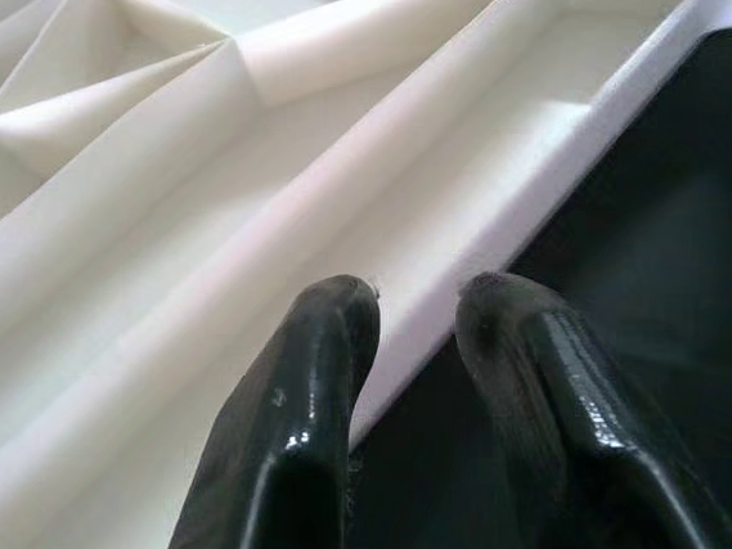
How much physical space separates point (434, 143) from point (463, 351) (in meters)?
0.10

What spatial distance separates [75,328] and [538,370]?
151 mm

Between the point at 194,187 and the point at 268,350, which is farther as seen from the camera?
the point at 194,187

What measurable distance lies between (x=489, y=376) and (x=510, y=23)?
0.15 meters

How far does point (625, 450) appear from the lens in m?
0.06

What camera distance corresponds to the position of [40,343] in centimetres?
16.4

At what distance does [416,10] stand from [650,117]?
9.5 centimetres

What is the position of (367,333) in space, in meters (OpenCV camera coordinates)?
(0.000, 0.010, 0.085)

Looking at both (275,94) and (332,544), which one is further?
(275,94)

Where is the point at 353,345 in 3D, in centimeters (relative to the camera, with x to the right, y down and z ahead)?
(-0.2, 1.0, 7.6)

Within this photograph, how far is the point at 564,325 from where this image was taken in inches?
2.66

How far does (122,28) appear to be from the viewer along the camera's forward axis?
0.23 m

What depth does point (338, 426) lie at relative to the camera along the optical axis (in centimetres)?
6.2

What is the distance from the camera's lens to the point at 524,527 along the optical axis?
6.8cm

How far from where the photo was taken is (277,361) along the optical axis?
0.07m

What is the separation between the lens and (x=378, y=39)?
19.3 cm

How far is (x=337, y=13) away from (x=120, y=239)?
0.11 meters

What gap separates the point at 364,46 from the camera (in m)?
0.19

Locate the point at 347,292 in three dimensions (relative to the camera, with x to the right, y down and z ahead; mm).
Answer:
(-3, 3, 85)

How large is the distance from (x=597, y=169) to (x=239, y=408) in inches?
6.49

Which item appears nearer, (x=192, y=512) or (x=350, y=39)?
(x=192, y=512)
